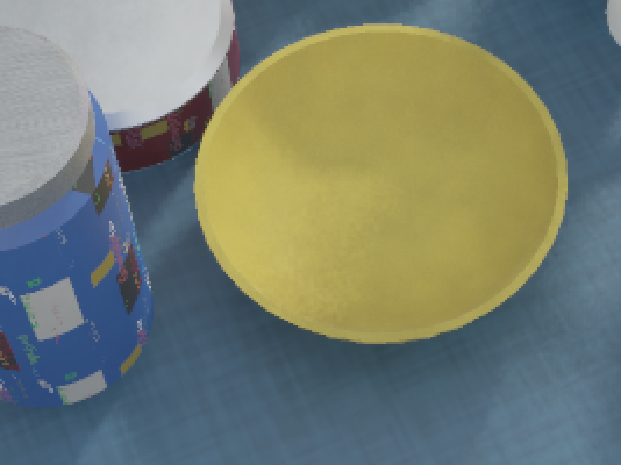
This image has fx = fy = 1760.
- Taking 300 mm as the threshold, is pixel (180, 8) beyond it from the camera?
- yes
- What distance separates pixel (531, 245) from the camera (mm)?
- Looks like 556 mm.
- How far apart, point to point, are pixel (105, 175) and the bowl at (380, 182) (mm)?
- Around 134 mm, point to point.
